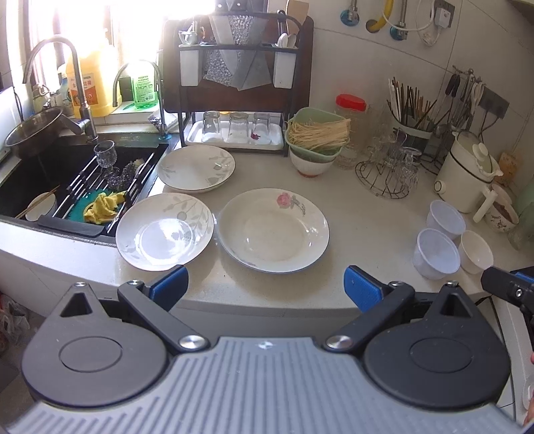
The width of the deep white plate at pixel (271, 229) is 203 mm.
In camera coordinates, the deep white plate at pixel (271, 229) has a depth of 484 mm.
